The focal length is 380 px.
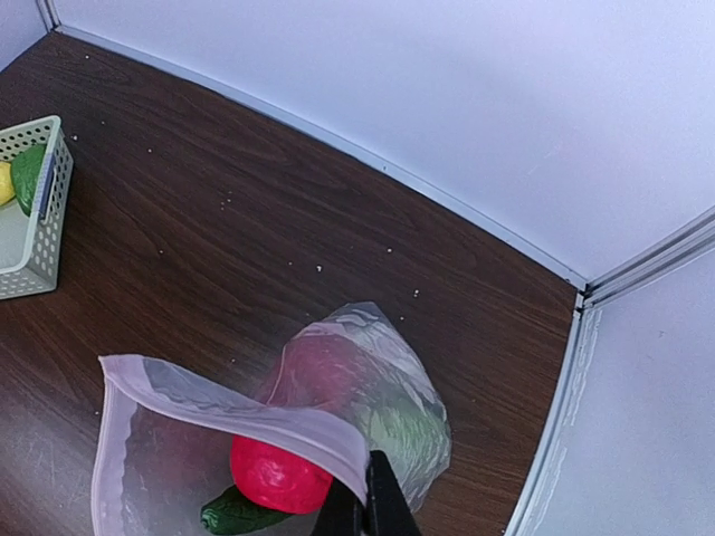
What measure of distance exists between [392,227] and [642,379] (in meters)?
0.36

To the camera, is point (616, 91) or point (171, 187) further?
point (171, 187)

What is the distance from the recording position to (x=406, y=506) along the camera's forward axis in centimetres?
6.6

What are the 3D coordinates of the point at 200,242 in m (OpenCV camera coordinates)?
(-0.182, -0.026, 0.398)

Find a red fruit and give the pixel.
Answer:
(277, 475)

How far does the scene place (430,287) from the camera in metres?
0.43

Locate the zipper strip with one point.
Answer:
[228,417]

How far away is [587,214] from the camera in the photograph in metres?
0.42

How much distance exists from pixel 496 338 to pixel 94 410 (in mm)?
456

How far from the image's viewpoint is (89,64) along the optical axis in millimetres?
473

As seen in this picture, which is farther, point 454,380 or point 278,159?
point 278,159

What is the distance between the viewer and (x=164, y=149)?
435 mm

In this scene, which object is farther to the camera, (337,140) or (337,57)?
(337,140)

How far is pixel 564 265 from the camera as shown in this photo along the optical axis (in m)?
0.50

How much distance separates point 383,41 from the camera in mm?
360

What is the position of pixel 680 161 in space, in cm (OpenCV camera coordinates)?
(33.6, -11.1, 29.1)

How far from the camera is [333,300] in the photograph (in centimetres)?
40.4

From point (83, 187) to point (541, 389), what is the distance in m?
0.63
